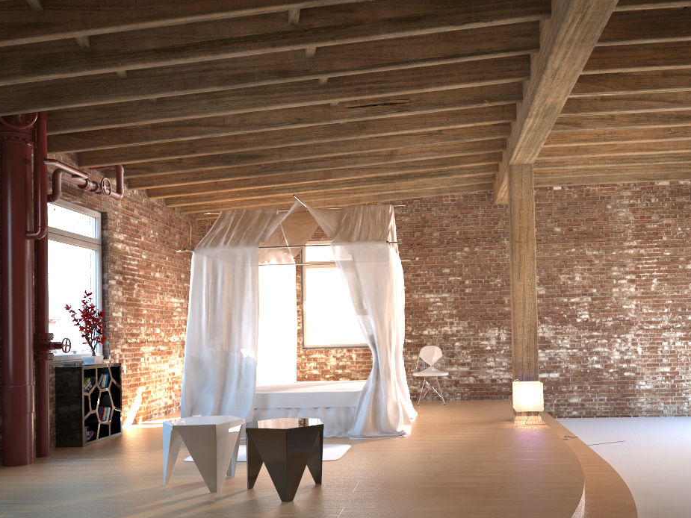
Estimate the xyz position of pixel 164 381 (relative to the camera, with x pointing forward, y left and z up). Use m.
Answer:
(9.69, 2.63, -1.79)

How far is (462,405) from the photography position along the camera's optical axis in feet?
31.5

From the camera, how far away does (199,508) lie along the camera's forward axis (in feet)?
13.9

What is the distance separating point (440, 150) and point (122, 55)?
4.25 meters

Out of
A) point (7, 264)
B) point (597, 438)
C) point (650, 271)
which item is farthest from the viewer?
point (650, 271)

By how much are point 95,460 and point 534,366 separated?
4883 millimetres

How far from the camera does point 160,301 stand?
32.0 ft

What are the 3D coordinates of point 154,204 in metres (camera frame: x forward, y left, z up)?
(9.73, 2.73, 0.77)

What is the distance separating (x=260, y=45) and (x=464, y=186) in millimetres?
6101

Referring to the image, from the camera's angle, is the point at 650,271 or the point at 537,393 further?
the point at 650,271

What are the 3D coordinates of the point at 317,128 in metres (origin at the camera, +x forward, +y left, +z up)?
(7.44, 0.30, 1.42)

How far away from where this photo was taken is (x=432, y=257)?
1066 centimetres

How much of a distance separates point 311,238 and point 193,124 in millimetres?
4223

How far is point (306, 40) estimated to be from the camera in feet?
16.6

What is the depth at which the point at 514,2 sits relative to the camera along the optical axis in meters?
4.86

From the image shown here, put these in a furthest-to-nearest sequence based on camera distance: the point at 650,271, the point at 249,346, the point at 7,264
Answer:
the point at 650,271 > the point at 249,346 > the point at 7,264

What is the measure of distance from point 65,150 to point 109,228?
1422 mm

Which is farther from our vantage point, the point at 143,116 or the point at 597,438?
the point at 597,438

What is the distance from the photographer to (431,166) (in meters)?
8.98

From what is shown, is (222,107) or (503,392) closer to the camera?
(222,107)

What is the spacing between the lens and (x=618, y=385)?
9985mm

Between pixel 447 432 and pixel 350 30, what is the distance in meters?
4.25

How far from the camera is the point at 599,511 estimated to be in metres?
4.32
